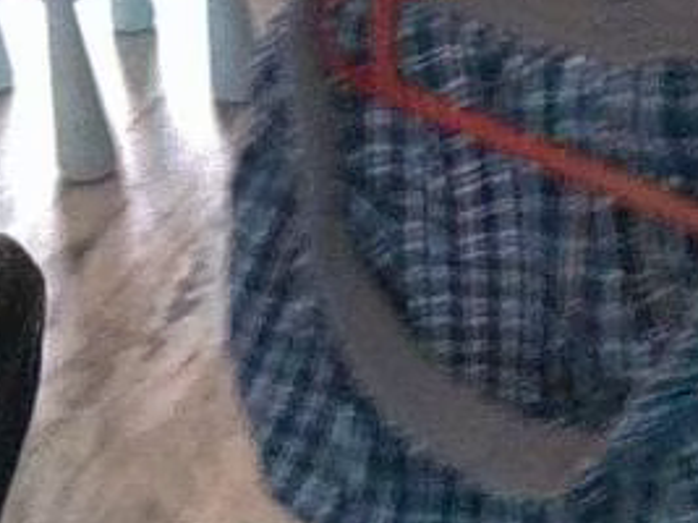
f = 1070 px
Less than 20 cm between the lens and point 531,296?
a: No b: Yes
a: No
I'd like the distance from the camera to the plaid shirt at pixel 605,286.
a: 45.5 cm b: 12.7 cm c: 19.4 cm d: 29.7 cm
d: 29.7 cm
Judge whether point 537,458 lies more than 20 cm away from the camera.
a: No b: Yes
b: Yes
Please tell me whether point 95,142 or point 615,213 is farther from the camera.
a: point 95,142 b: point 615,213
a: point 95,142
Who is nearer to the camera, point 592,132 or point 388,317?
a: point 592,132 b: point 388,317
a: point 592,132
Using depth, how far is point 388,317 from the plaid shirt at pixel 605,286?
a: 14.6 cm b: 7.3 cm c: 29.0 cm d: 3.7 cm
b: 7.3 cm
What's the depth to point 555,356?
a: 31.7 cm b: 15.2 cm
a: 31.7 cm
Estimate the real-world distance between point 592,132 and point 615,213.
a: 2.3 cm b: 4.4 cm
a: 2.3 cm
